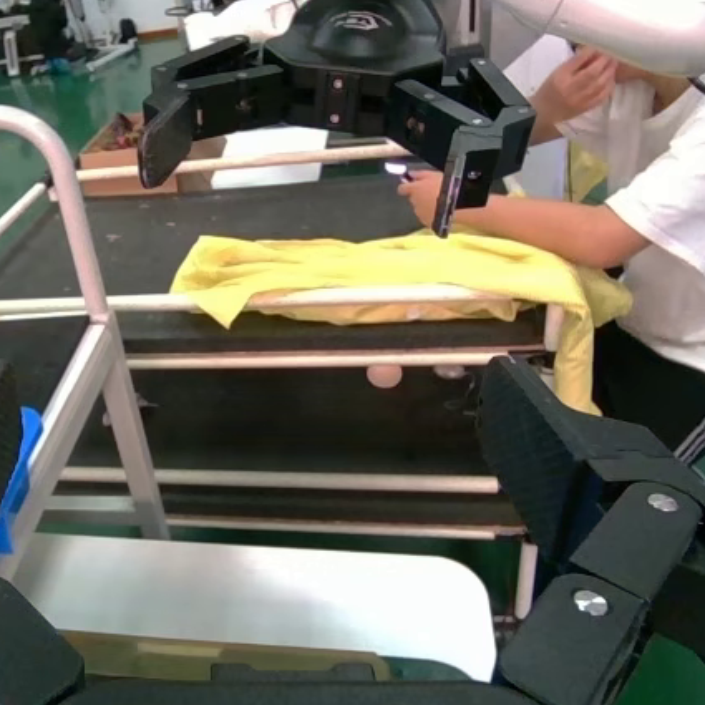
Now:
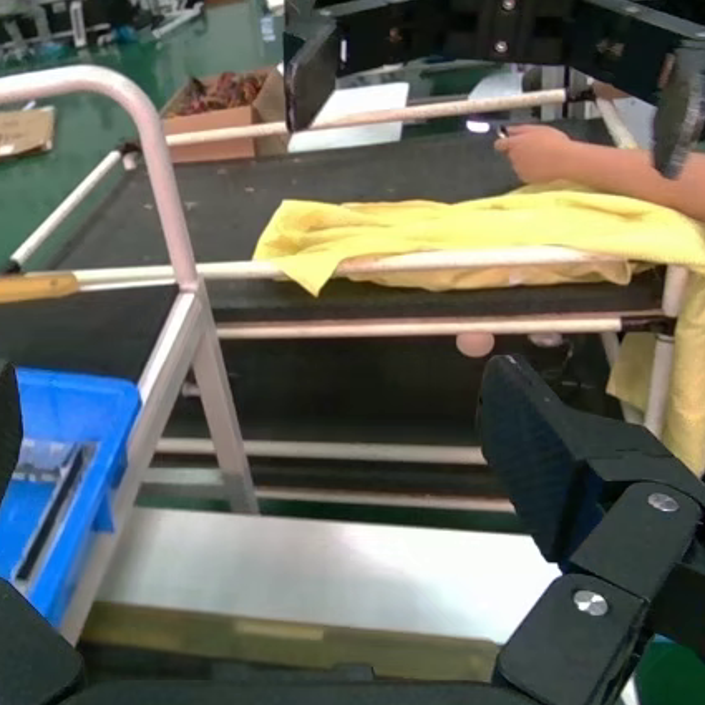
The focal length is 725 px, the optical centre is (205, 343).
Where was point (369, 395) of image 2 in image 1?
[283, 424]
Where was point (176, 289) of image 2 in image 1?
[87, 320]
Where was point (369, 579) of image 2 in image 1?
[266, 599]
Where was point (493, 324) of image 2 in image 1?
[393, 357]
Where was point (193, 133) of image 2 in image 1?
[116, 168]
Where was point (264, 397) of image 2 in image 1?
[181, 426]
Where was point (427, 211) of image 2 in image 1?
[335, 249]
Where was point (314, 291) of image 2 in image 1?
[226, 323]
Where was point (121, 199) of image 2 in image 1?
[45, 231]
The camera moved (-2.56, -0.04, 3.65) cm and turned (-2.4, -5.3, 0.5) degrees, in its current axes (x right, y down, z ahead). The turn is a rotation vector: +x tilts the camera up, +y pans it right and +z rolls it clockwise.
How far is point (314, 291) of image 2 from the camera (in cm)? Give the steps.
Match in image 1: (226, 323)
Lens distortion: small
With the camera's turn undone = (226, 323) rotated by (2.4, 5.3, -0.5) degrees = (293, 292)
Shift in x = 293 − 314 = -21 px
Pixels from centre = 293 − 205 = 88 px
Depth = (focal length × move right − pixels from centre × move ahead) / shift = (725 × (-2.56) − 88 × 3.65) / (-21) = (-1856 − 321.2) / (-21) = -2177.2 / (-21) = 103.7 cm
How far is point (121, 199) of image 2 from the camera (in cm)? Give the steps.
Match in image 1: (45, 231)
Lens distortion: small
With the camera's turn undone = (45, 231) rotated by (2.4, 5.3, -0.5) degrees = (112, 203)
Shift in x = 112 − 121 = -9 px, too small to triangulate
Estimated depth ≈ 161.8 cm
